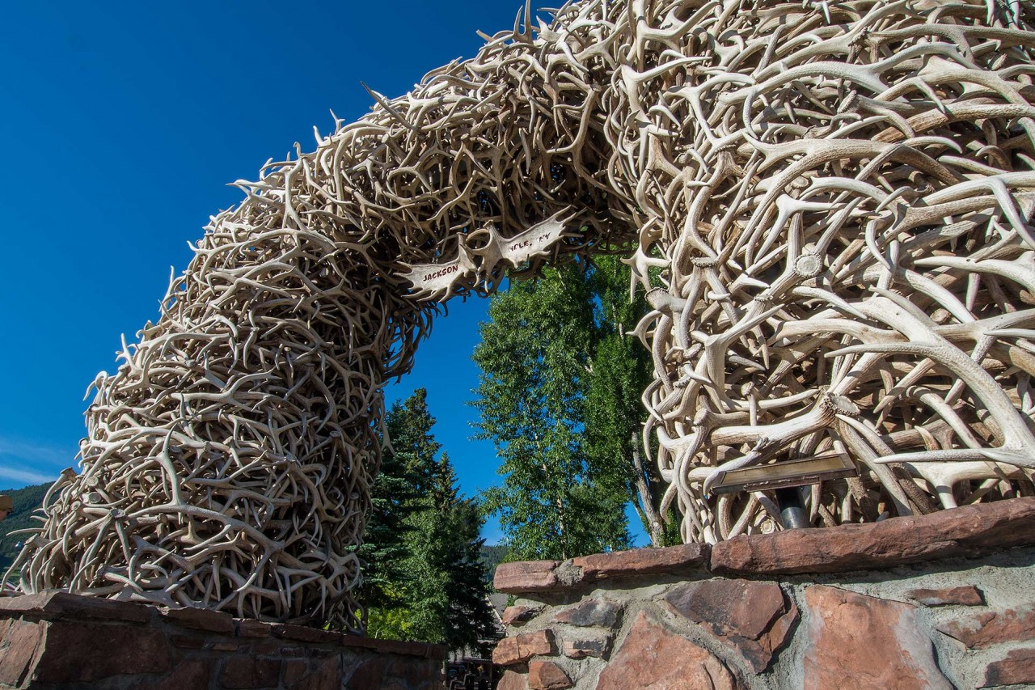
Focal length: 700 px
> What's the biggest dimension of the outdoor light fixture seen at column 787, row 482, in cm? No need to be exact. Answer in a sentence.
The longest visible dimension of the outdoor light fixture seen at column 787, row 482 is 42 centimeters.
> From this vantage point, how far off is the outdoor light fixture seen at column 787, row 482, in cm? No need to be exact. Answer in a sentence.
The camera sees the outdoor light fixture seen at column 787, row 482 at a depth of 196 centimeters.
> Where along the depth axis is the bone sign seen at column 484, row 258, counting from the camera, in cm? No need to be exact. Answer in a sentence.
The bone sign seen at column 484, row 258 lies at roughly 402 centimeters from the camera.
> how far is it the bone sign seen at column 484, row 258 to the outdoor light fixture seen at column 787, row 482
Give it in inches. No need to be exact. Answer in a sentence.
The estimated distance from the outdoor light fixture seen at column 787, row 482 to the bone sign seen at column 484, row 258 is 96 inches.
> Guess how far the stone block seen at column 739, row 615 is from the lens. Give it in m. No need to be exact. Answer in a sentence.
The stone block seen at column 739, row 615 has a depth from the camera of 1.85 meters.
